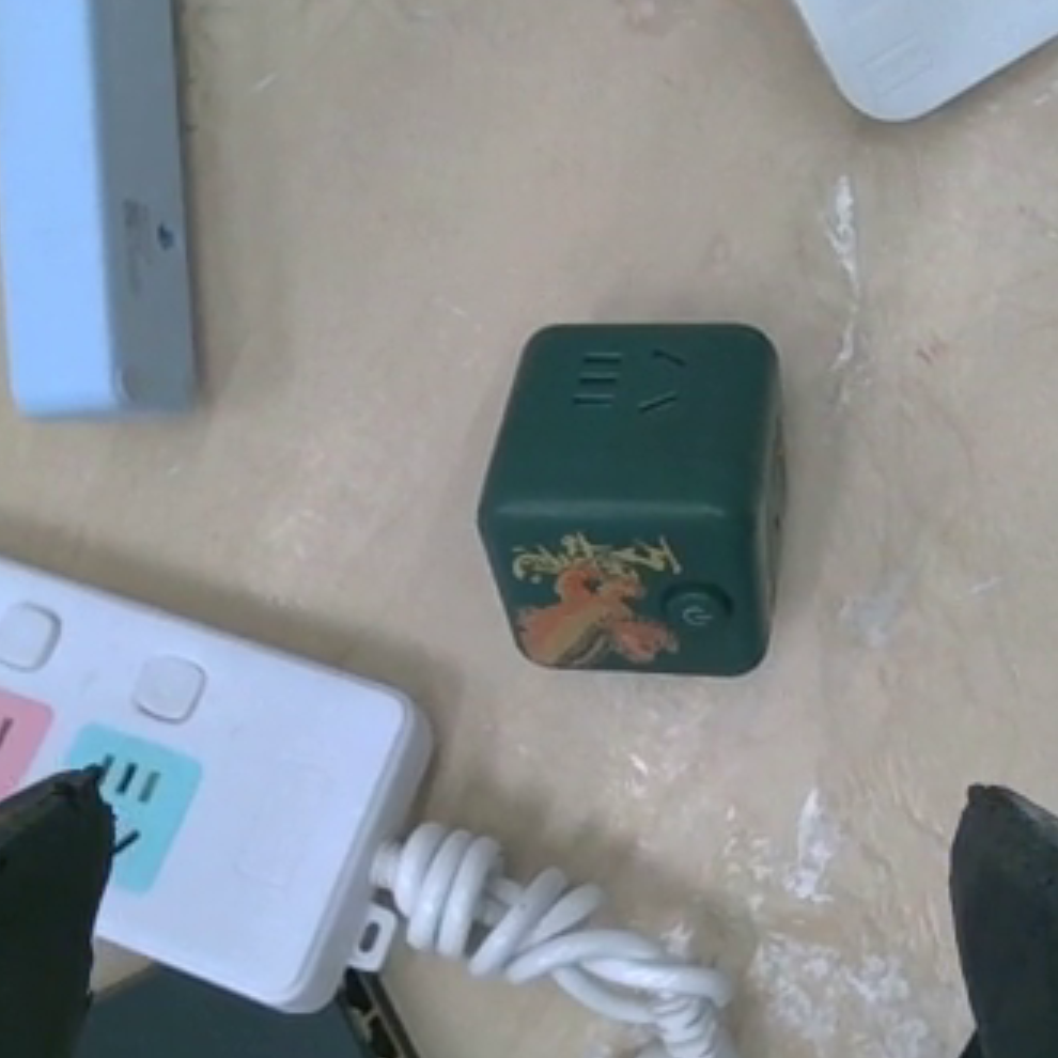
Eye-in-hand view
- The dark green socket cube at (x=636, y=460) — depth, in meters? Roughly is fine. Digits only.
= 0.27
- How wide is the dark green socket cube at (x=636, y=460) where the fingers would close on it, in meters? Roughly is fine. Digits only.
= 0.06
